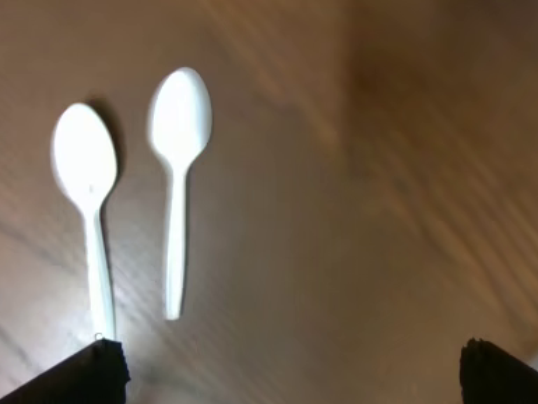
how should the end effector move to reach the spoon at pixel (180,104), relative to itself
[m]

Left 0.070 m, up 0.001 m, forward 0.224 m.

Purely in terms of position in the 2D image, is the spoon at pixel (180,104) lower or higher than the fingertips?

Higher.

